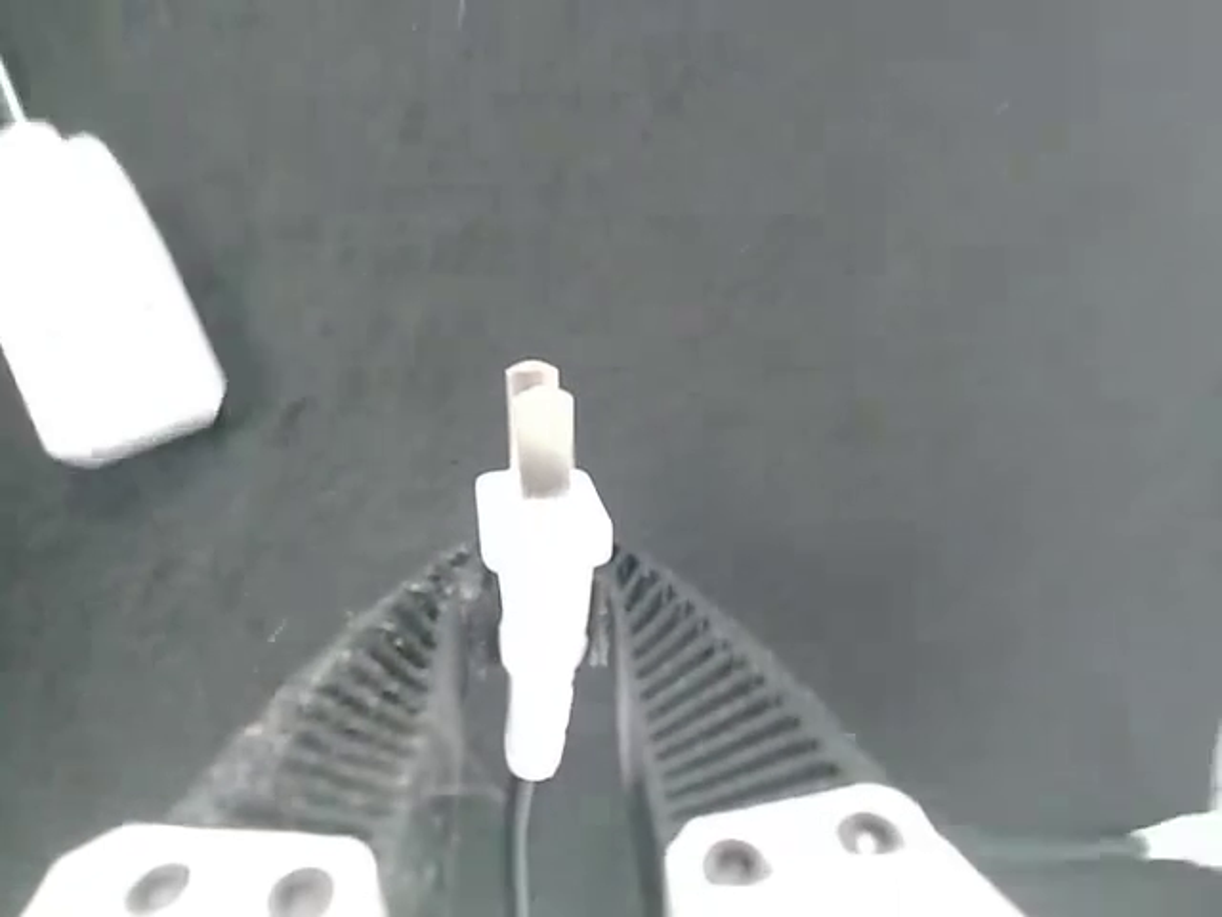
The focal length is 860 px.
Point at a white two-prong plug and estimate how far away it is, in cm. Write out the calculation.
Position in the image: (545, 524)
Opposite edges: (498, 575), (604, 562)
Span in the image = √((604 − 498)² + (575 − 562)²) = 107 px
True span ≈ 1.5 cm
Distance = focal length × true span ÷ span in the image = 860 × 1.5 ÷ 107 = 12.1 cm
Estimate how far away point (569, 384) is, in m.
0.202
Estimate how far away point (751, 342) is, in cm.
21.6
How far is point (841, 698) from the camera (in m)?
0.219
